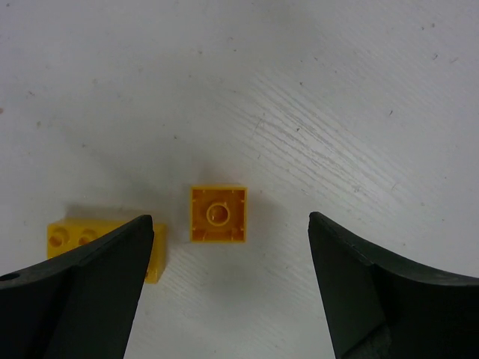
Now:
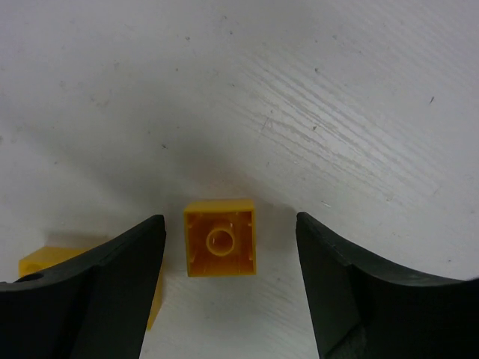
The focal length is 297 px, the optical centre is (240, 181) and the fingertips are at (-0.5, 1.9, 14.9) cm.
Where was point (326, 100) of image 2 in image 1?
[308, 108]
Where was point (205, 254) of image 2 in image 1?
[205, 224]
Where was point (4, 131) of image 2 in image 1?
[39, 116]
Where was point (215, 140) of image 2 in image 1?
[218, 135]
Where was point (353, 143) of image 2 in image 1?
[328, 144]
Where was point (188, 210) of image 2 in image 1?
[194, 186]
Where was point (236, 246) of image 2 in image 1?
[230, 218]
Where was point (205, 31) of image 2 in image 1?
[214, 48]
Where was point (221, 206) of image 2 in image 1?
[221, 185]
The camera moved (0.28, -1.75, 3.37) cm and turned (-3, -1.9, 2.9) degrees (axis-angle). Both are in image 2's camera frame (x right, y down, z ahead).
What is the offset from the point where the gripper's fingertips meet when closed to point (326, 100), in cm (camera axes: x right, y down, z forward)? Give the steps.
In image 1: (308, 108)
Lens distortion: small
Without the rotation = (308, 108) rotated by (3, 1.9, -2.9) degrees = (315, 87)
Parallax in y = 87 - 100 = -13 px
Pixels from centre = 87 - 181 = -94 px
Depth = (focal length * move down - pixels from centre * move ahead) / parallax = (297 * (-1.75) - (-94) * 3.37) / (-13) = (-519.75 - (-316.78)) / (-13) = -202.97 / (-13) = 15.6 cm
Right of the camera = (x - centre x) * depth / focal length = (326 - 240) * 15.6 / 297 = 4.5 cm
Down from the camera = (y - centre y) * depth / focal length = (100 - 181) * 15.6 / 297 = -4.3 cm
From the fingertips = (right, down, depth) - fingertips = (4.5, -4.3, 15.6) - (-0.5, 1.9, 14.9) = (5.0, -6.2, 0.7) cm
Between the fingers? no
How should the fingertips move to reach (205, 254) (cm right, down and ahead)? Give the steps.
In image 1: (205, 224)
Lens distortion: small
Without the rotation = (205, 224) rotated by (3, 1.9, -2.9) degrees = (217, 210)
Parallax in y = 210 - 254 = -44 px
Pixels from centre = 210 - 181 = 29 px
Depth = (focal length * move down - pixels from centre * move ahead) / parallax = (297 * (-1.75) - 29 * 3.37) / (-44) = (-519.75 - 97.73) / (-44) = -617.48 / (-44) = 14.0 cm
Right of the camera = (x - centre x) * depth / focal length = (205 - 240) * 14.0 / 297 = -1.6 cm
Down from the camera = (y - centre y) * depth / focal length = (254 - 181) * 14.0 / 297 = 3.4 cm
From the fingertips = (right, down, depth) - fingertips = (-1.6, 3.4, 14.0) - (-0.5, 1.9, 14.9) = (-1.1, 1.5, -0.9) cm
Between the fingers? yes
